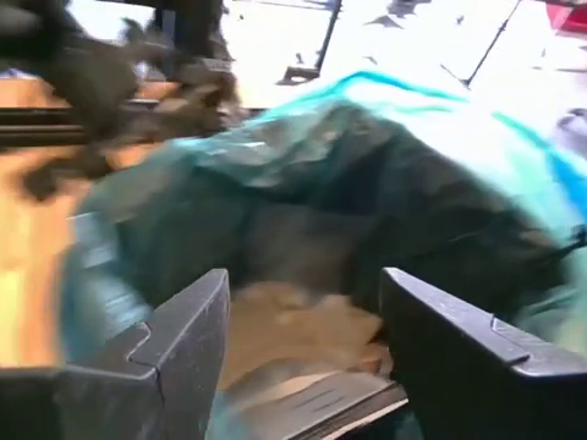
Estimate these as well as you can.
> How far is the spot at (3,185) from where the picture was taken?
Estimated at 50.1 cm.
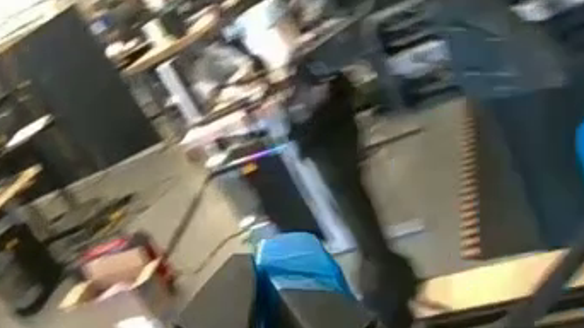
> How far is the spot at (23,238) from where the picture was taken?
Estimated at 386.7 cm.
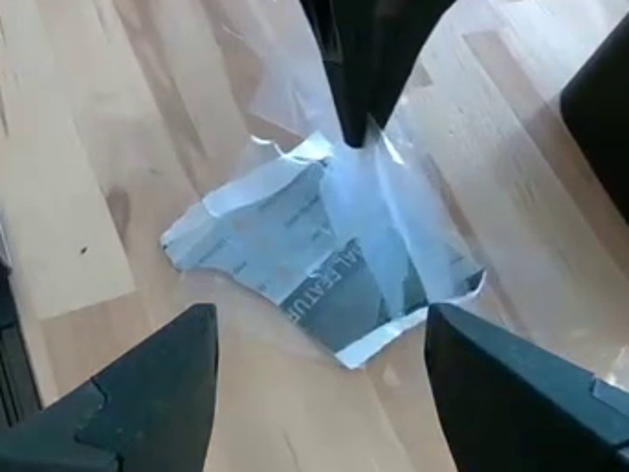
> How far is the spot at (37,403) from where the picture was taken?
Estimated at 23.8 cm.
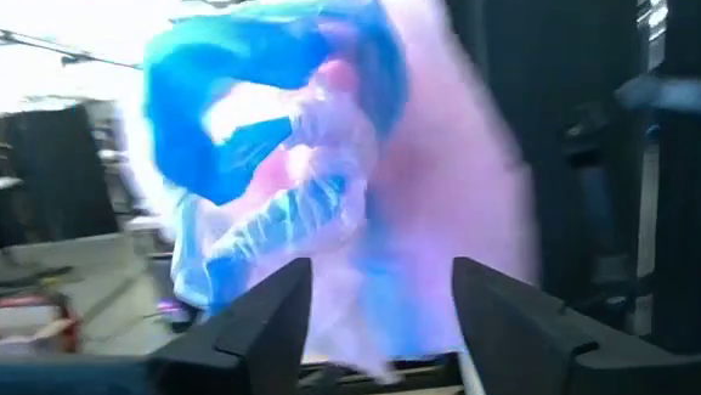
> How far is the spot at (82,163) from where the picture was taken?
Estimated at 425.3 cm.
